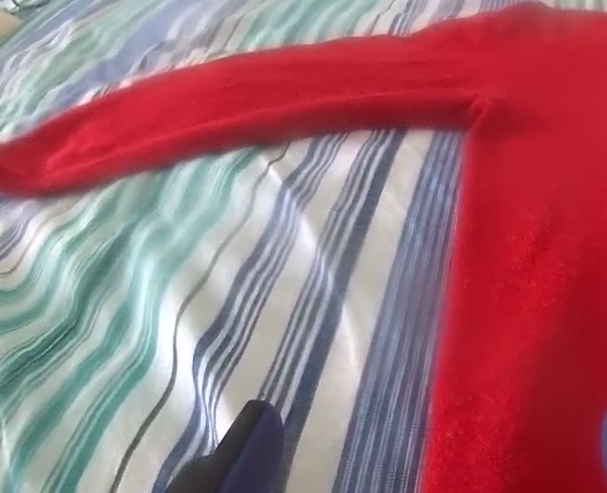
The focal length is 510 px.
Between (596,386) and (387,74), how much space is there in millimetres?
218

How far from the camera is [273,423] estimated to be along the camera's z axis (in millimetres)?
111

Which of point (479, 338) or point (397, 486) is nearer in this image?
point (397, 486)

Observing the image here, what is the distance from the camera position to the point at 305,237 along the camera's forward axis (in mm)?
220

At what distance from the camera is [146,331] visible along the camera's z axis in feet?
0.645

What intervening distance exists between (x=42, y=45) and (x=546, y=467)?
56.8 cm

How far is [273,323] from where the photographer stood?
0.191 meters

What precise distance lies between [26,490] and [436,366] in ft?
0.517

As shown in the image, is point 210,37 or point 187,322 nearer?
point 187,322

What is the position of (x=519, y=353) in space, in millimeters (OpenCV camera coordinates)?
(73, 37, 161)

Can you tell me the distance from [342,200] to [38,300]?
152 millimetres

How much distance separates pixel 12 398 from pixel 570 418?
0.208 metres

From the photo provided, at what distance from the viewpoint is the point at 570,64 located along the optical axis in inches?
11.56

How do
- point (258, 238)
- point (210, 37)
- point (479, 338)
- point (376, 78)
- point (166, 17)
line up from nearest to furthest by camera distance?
point (479, 338) < point (258, 238) < point (376, 78) < point (210, 37) < point (166, 17)

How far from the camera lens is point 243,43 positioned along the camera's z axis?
37.3 centimetres

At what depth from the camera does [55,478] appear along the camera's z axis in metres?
0.154

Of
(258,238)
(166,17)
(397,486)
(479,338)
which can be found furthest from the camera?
(166,17)

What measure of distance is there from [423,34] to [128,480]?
326mm

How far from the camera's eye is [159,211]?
24.9cm

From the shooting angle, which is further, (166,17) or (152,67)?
(166,17)

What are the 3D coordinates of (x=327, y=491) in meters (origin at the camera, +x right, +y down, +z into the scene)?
(0.004, 0.074, 0.144)

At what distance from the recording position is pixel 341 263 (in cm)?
20.7

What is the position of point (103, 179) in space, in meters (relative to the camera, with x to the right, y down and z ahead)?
(-0.116, -0.038, 0.277)
